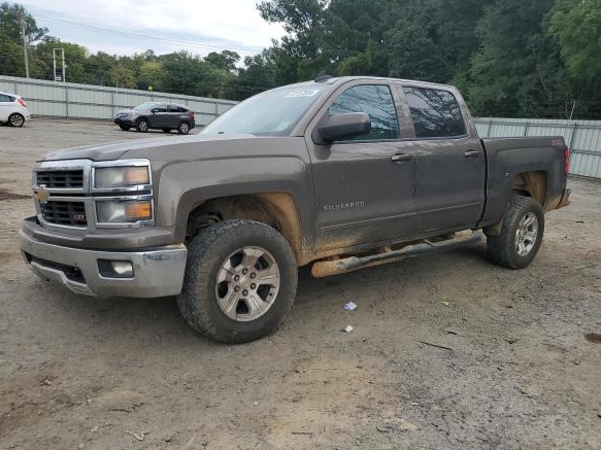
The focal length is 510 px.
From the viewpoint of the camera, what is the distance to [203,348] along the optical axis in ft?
11.6

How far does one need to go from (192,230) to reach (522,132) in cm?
1974

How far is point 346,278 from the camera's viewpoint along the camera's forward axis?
524 cm

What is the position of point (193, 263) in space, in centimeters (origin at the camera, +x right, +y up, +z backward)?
(-70, -25, -331)

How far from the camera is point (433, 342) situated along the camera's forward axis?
3807 millimetres

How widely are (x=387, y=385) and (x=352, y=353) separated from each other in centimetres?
47

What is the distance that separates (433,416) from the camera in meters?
2.84

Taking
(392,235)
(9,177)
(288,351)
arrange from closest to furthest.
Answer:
(288,351)
(392,235)
(9,177)

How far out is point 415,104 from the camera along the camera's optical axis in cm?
478

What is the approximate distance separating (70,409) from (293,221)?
1.90 m

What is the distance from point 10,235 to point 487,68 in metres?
34.5

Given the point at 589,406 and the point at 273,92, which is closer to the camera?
the point at 589,406

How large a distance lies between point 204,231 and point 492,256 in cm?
374

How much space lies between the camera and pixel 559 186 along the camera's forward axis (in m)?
6.10

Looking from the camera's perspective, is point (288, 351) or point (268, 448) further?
point (288, 351)

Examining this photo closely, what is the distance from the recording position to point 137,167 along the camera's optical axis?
313 centimetres

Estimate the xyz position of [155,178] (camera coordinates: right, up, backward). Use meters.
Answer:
(-0.90, 0.29, -3.16)

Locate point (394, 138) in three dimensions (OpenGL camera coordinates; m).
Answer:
(0.82, 0.76, -4.47)

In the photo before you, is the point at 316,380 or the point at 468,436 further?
the point at 316,380

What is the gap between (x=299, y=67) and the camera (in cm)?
5596

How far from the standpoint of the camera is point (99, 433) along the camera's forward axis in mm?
2584

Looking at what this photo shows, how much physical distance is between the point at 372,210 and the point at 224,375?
6.02ft

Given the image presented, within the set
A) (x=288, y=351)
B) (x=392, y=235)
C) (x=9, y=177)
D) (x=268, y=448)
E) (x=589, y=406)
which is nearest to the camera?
(x=268, y=448)
